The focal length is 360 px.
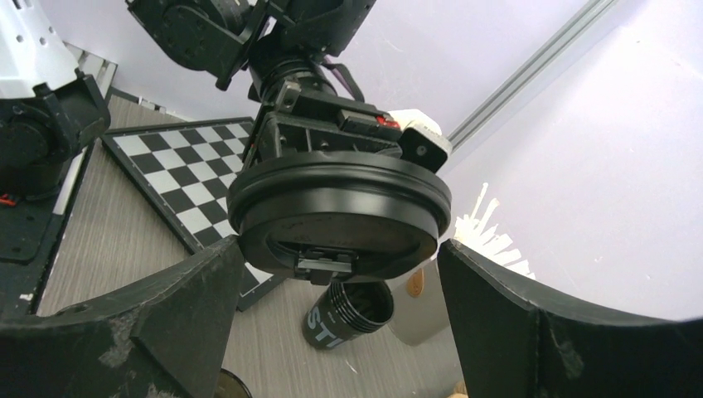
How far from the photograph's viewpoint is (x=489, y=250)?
0.58 metres

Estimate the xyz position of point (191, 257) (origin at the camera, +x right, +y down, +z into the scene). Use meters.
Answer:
(-0.052, 0.018, 0.119)

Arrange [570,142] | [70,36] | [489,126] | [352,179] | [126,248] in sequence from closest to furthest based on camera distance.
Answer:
[352,179] → [126,248] → [70,36] → [570,142] → [489,126]

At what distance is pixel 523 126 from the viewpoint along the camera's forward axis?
0.80m

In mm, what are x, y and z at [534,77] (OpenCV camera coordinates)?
(416, -280, 792)

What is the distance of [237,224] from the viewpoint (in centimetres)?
13.4

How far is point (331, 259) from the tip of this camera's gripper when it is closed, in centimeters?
1.0

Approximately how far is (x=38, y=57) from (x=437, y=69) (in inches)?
26.29

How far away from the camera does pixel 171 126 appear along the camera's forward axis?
1.891 ft

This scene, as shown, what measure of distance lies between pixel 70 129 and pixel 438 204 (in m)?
0.35

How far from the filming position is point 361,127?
0.773 feet

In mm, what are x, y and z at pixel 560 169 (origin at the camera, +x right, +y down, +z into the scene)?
(430, -68, 716)

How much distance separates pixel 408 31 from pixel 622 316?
0.71m

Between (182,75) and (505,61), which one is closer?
(182,75)

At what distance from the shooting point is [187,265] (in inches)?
4.31

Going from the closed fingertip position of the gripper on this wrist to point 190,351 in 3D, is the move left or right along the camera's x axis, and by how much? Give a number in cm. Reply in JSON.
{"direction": "left", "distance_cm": 4.1}

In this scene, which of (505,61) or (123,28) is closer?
(123,28)

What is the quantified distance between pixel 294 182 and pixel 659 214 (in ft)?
2.29

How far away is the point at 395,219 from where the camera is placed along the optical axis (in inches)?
4.56

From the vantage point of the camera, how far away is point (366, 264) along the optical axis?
0.515ft

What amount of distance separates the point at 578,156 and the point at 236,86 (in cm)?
68.1

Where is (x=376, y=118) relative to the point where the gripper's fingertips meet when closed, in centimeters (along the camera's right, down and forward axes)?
(2.3, -7.6, 9.8)

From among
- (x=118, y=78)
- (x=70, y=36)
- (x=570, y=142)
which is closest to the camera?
(x=70, y=36)

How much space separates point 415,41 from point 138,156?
21.21 inches

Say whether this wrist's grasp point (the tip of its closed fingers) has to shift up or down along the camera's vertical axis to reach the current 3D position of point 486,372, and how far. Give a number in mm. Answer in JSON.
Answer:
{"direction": "down", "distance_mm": 29}

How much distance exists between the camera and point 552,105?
0.76 meters
